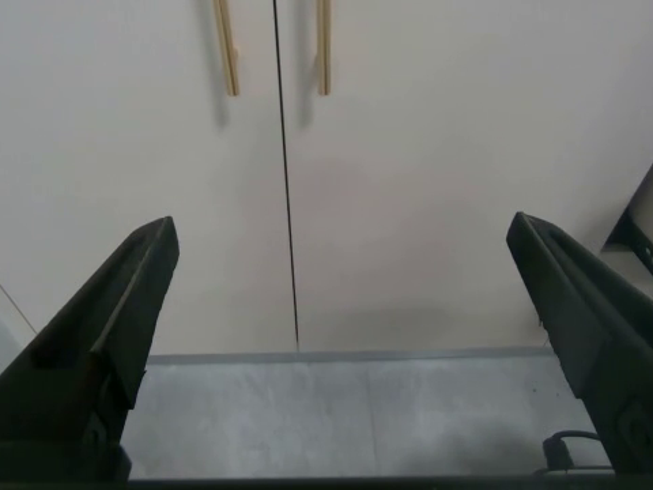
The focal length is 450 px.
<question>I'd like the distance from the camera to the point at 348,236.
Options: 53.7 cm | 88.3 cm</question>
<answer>53.7 cm</answer>
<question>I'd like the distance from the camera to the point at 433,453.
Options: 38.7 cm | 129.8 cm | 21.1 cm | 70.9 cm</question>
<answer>70.9 cm</answer>
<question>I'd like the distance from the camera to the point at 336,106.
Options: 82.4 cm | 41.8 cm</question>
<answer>41.8 cm</answer>
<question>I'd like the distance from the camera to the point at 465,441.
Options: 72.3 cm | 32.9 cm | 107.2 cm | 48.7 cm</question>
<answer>72.3 cm</answer>
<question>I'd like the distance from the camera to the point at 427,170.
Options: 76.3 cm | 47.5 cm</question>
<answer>47.5 cm</answer>
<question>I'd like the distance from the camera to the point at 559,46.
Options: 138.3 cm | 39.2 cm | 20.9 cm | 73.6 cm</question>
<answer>39.2 cm</answer>
